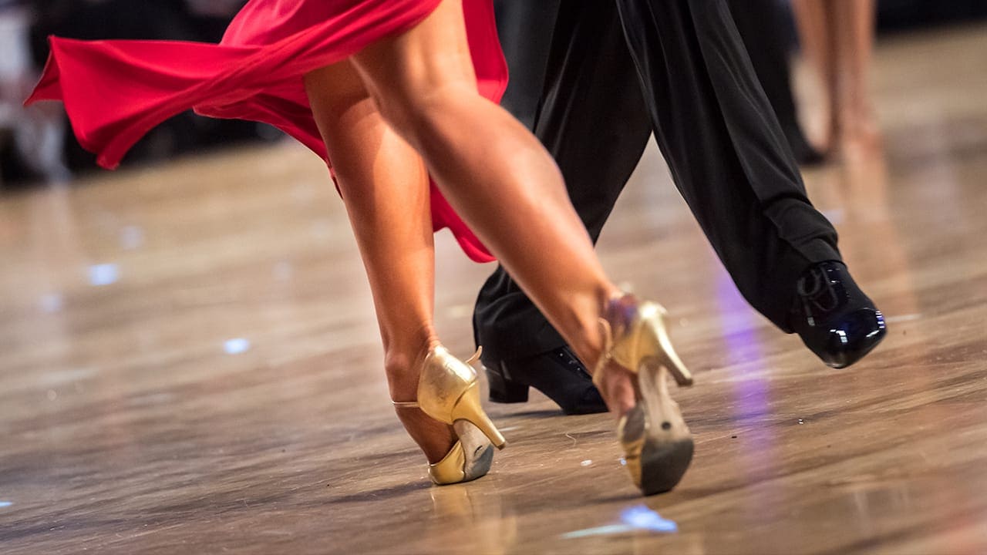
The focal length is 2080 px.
In camera coordinates, the black patent leather shoe at [546, 380] has a depth of 2.5 m.
As the crow flies, the shoe heel at [667, 348] to the spot at pixel [500, 132] is 0.3 m.
Measured point to point, the gold high heel shoe at [655, 404] and the spot at pixel [466, 107] are 0.3 m apart.
The range from the camera to the shoe heel at [667, 348] is 1.9 m.
As the crow flies, the spot at pixel [511, 189] to the black patent leather shoe at [546, 380] is 0.6 m.
From the camera's viewpoint, the farther of the gold high heel shoe at [655, 404] and the spot at pixel [576, 15] is the spot at pixel [576, 15].
